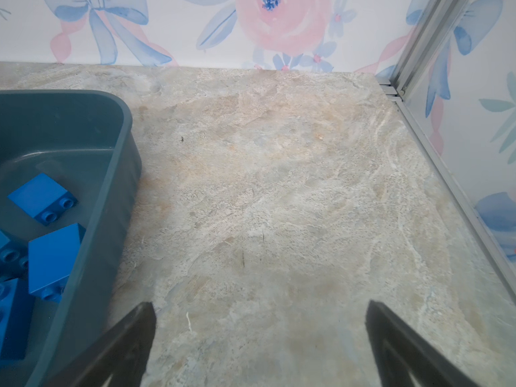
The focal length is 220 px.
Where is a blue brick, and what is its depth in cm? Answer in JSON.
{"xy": [54, 248], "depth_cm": 16.3}
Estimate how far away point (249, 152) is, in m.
0.269
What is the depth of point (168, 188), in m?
0.233
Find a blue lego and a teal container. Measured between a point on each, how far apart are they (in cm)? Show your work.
Blue lego: pixel (43, 198), depth ≈ 20.0 cm
Teal container: pixel (61, 133), depth ≈ 23.3 cm
Offset in the image plane ≈ 6.3 cm
Depth offset = 23.3 - 20.0 = 3.3 cm
Distance = √(offset in the image plane² + depth offset²) = √(6.3² + 3.3²) = 7.1 cm
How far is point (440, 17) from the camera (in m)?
0.332
